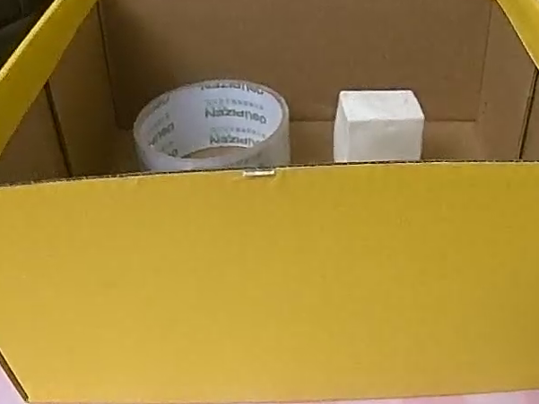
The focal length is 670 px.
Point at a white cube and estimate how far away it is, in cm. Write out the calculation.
Location: (379, 125)
Opposite edges: (335, 126), (424, 125)
Span in pixels = √((424 − 335)² + (126 − 125)²) = 89 px
Real span ≈ 4.5 cm
Depth = focal length × real span / span in pixels = 670 × 4.5 / 89 = 33.9 cm
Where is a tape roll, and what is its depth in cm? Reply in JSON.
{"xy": [220, 121], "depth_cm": 38.1}
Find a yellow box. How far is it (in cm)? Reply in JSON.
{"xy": [464, 270], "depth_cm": 22.1}
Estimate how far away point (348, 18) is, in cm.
36.6
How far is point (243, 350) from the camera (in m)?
0.244
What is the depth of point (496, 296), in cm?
23.1
